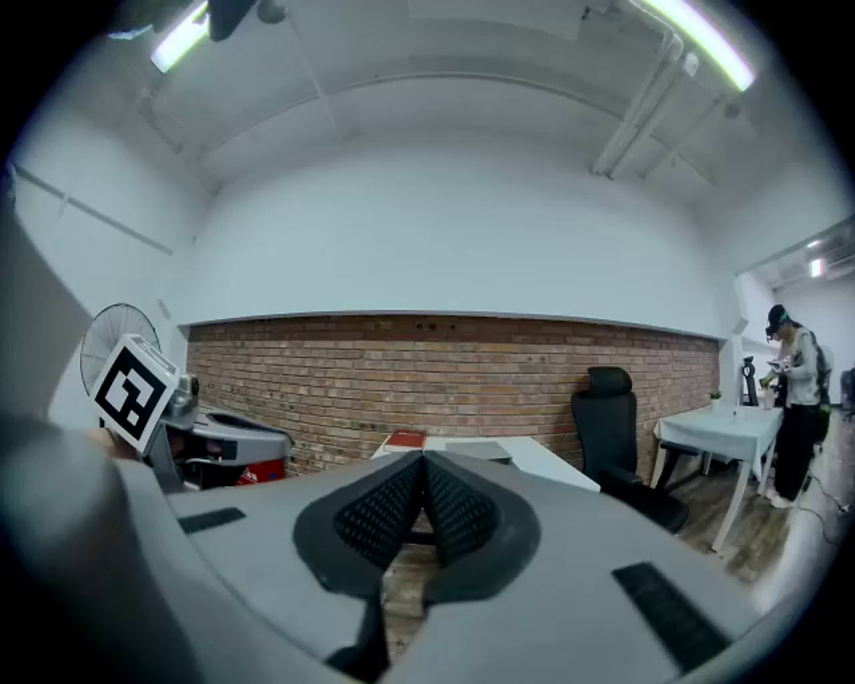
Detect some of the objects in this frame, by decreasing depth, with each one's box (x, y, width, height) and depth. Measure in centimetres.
1. red book: [383, 430, 43, 22], 89.0 cm
2. gray laptop: [445, 441, 71, 27], 73.1 cm

